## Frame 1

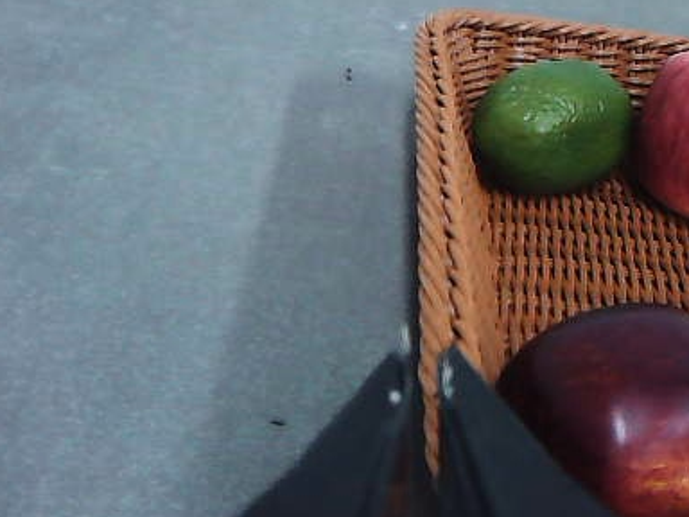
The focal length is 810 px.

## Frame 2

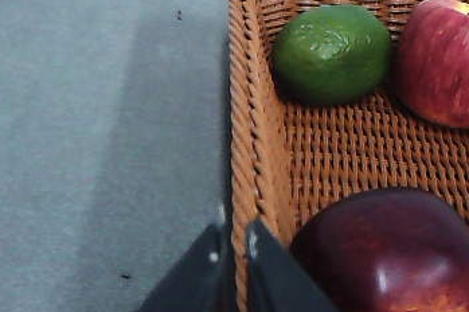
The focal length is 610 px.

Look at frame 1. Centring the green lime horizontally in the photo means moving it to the left.
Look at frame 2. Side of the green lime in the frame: right.
